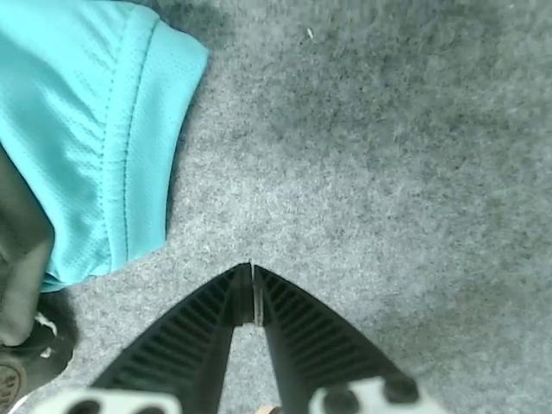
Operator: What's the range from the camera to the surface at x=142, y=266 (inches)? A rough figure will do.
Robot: 7 inches
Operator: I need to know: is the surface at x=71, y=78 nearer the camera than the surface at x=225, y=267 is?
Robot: Yes
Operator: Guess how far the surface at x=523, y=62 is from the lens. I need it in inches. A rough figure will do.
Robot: 6 inches
